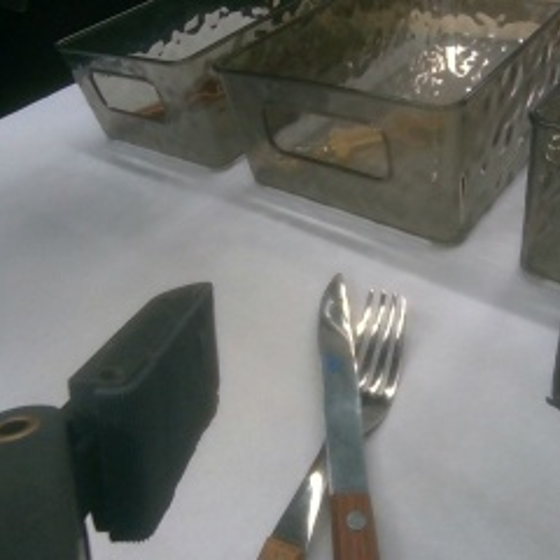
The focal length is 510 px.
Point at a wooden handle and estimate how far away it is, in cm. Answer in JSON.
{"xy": [353, 519], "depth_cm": 15.9}
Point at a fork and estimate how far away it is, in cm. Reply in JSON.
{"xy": [383, 318], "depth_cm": 22.7}
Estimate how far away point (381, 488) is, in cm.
17.7
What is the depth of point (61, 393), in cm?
23.1
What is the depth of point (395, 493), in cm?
17.5
